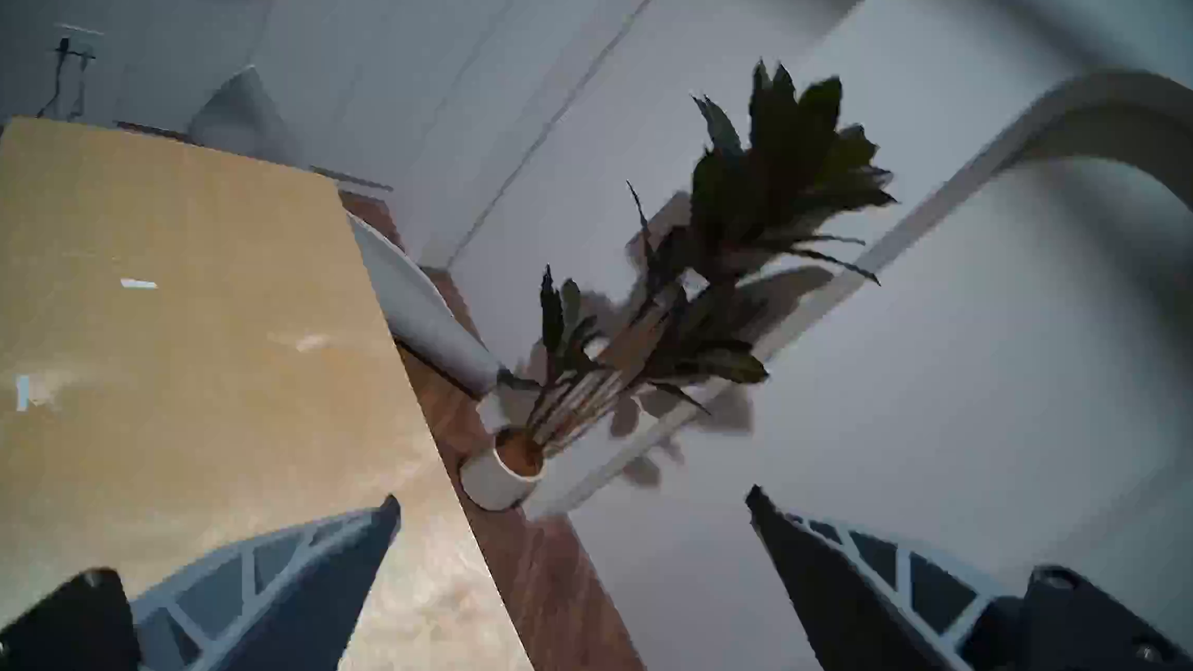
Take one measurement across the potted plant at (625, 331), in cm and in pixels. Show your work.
Actual size ≈ 149.9 cm
Edge pixels: (461, 478), (857, 125)
Apparent size = √((857 - 461)² + (478 - 125)²) = 530 px
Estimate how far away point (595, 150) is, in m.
1.873
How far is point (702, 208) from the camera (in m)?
1.146
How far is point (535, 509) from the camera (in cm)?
176.7
